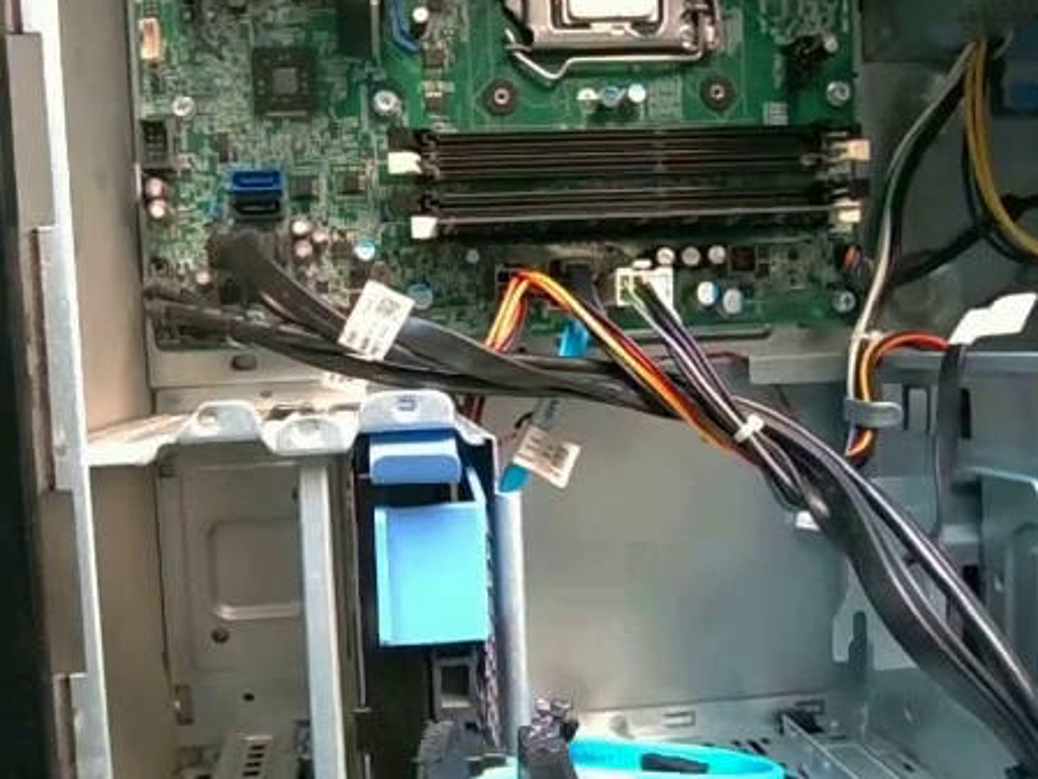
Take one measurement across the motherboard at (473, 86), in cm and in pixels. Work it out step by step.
True span ~ 24.3 cm
Opposite edges: (139, 86), (854, 86)
Span in the image = 854 - 139 = 715 px
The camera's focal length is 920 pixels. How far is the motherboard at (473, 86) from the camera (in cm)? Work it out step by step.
Depth = focal length * true span / span in the image = 920 * 24.3 / 715 = 31.3 cm
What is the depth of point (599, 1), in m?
0.304
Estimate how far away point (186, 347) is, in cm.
31.2
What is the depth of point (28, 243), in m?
0.150
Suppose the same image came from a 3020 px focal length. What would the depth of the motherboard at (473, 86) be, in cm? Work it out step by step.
Depth = focal length * true span / span in the image = 3020 * 24.3 / 715 = 102.6 cm
